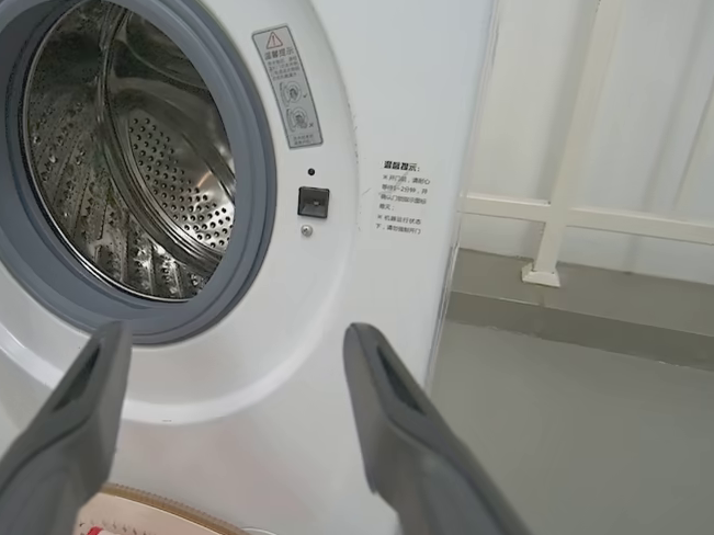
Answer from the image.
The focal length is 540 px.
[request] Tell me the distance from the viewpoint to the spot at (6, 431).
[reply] 0.571 m
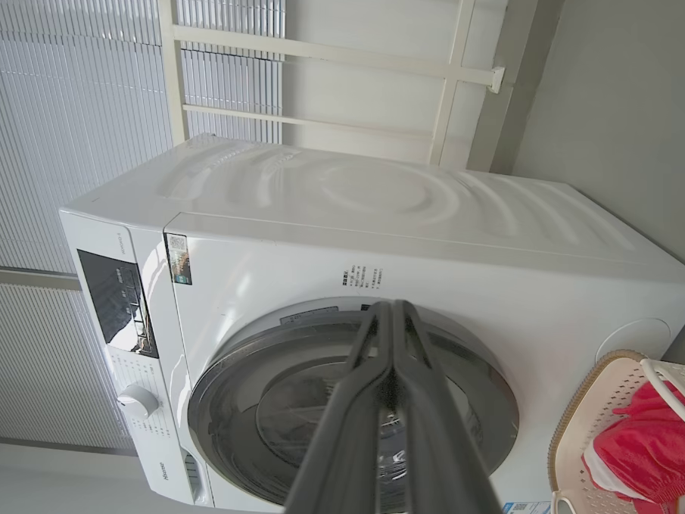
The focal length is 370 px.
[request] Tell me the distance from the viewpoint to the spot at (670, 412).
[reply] 0.401 m
